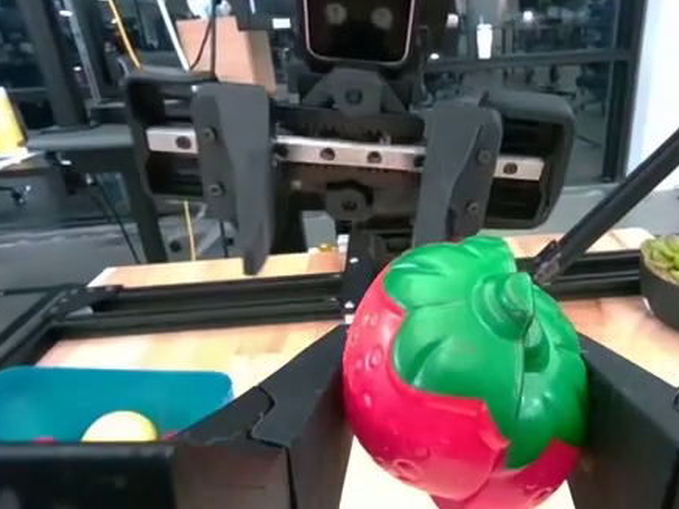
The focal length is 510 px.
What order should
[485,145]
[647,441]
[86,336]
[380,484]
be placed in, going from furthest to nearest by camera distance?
[86,336]
[380,484]
[485,145]
[647,441]

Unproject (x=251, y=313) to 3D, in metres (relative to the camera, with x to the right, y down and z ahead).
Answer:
(-0.089, 0.062, 0.540)

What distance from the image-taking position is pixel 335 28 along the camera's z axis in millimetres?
210

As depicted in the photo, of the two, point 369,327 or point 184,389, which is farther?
point 184,389

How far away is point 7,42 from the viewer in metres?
3.178

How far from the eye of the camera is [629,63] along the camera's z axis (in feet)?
9.530

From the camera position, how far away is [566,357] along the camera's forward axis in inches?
3.08

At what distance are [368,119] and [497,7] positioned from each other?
3.367m

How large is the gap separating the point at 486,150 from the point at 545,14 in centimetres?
344.1

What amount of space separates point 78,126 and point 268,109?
829 millimetres

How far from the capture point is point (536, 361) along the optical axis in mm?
76

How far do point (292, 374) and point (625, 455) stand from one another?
50mm

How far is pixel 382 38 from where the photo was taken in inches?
8.33

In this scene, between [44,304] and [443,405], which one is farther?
[44,304]

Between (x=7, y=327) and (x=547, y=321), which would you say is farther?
(x=7, y=327)

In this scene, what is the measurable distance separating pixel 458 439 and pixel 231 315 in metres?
0.489

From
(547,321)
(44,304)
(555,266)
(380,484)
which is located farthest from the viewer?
(44,304)

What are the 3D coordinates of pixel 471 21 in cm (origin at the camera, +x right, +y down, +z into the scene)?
(84.1, -148.9, 312.6)

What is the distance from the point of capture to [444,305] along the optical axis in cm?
7.7

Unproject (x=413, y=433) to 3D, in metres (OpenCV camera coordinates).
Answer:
(0.011, 0.026, 0.072)

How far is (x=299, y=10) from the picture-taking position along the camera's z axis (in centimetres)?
20.7

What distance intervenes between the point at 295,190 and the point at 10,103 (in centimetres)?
188.3

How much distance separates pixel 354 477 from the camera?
1.118ft
